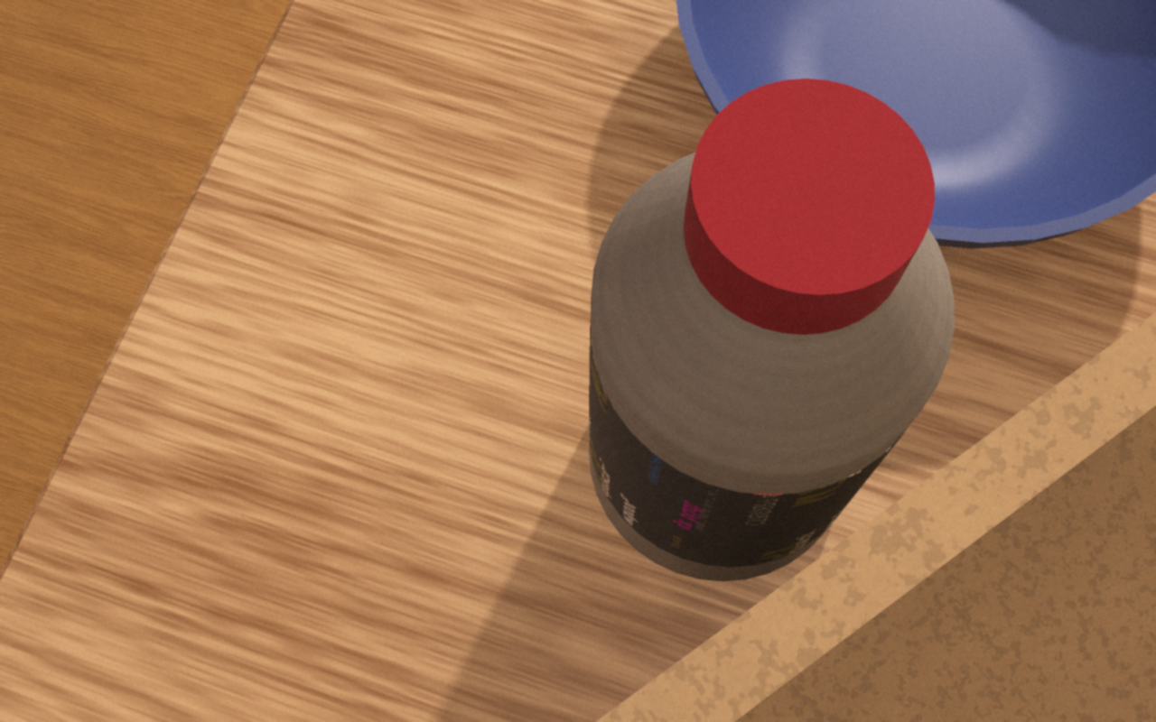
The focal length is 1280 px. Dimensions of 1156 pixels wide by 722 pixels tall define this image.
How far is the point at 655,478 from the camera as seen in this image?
0.206 m

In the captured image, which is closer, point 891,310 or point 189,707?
point 891,310

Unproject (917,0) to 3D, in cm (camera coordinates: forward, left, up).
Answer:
(30.2, -8.0, 8.5)

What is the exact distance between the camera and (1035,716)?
24.6cm

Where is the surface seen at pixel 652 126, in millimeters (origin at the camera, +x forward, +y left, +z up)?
(295, -17, 54)

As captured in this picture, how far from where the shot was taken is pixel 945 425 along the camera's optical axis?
0.270 metres

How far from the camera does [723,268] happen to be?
15.7 centimetres

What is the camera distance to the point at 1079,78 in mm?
293

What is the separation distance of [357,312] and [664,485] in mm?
101

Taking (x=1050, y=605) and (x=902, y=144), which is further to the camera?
(x=1050, y=605)

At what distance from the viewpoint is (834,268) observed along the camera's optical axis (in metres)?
0.153

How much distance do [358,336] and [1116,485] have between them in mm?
162

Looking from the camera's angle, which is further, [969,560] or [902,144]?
[969,560]

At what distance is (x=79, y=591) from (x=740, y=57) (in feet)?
0.598

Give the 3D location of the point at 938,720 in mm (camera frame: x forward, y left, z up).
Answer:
(246, -69, -69)

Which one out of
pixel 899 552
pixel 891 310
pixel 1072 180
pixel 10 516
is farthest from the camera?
pixel 10 516

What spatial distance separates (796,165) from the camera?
158 millimetres

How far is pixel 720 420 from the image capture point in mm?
178

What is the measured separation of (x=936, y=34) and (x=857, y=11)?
0.76 inches

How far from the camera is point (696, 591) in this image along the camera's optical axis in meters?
0.258

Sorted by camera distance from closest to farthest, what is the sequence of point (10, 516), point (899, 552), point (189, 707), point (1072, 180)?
1. point (899, 552)
2. point (189, 707)
3. point (1072, 180)
4. point (10, 516)

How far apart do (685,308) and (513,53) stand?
0.488ft

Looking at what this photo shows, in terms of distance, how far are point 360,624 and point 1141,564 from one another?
6.18 inches
